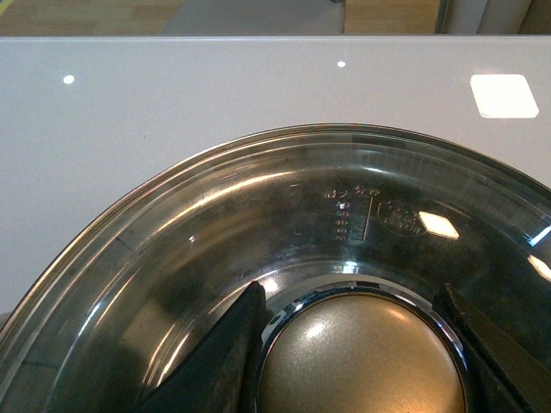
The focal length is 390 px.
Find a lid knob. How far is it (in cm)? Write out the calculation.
Pixel: (363, 375)
Edge pixels: (257, 365), (467, 365)
Size in the image = 467 - 257 = 210 px
Real size ~ 4.2 cm
Depth = focal length * real size / size in the image = 390 * 4.2 / 210 = 7.8 cm
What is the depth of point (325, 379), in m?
0.08
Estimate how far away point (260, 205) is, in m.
0.19
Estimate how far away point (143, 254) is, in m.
0.16
